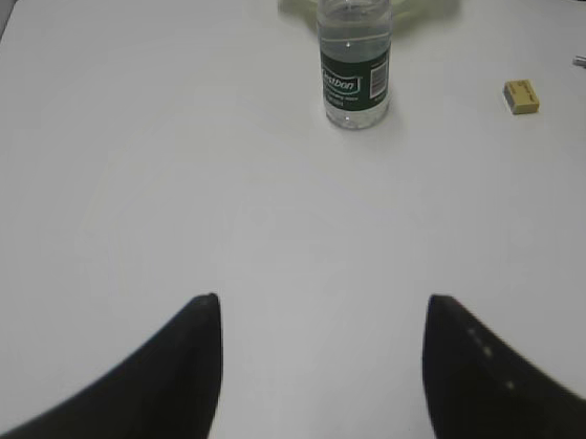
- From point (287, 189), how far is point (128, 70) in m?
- ~0.239 metres
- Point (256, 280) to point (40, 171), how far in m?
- ~0.232 metres
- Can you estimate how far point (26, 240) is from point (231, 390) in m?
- ~0.215 metres
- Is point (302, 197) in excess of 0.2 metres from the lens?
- yes
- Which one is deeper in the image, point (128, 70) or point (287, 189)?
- point (128, 70)
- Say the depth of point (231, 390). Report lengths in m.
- ~0.341 metres
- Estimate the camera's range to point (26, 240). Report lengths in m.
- ~0.426 metres
